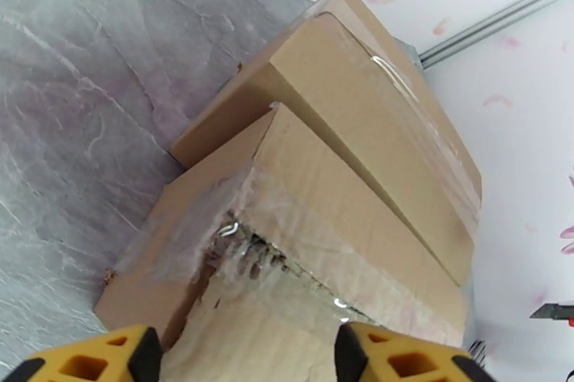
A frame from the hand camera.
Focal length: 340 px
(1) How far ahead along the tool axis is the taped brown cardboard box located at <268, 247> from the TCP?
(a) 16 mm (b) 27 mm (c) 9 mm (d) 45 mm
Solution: d
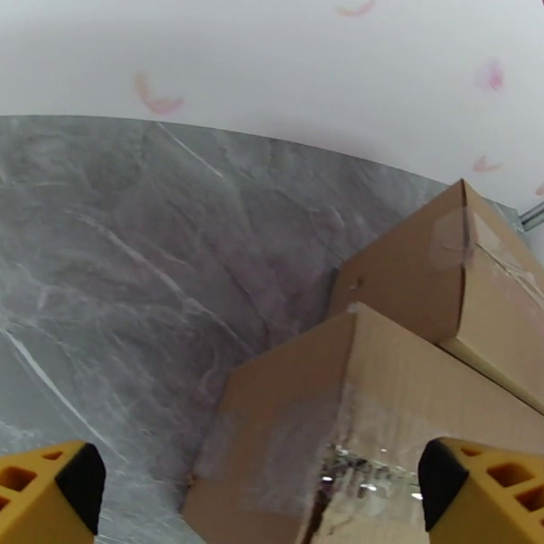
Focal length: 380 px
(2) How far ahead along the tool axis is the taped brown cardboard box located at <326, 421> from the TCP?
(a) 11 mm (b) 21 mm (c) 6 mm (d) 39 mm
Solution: d
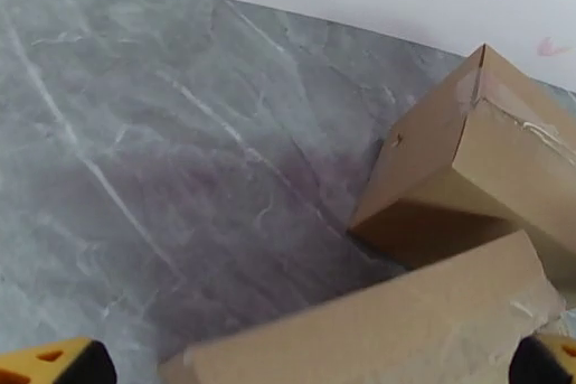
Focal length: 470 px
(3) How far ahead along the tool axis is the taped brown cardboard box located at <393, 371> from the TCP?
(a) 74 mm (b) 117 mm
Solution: a
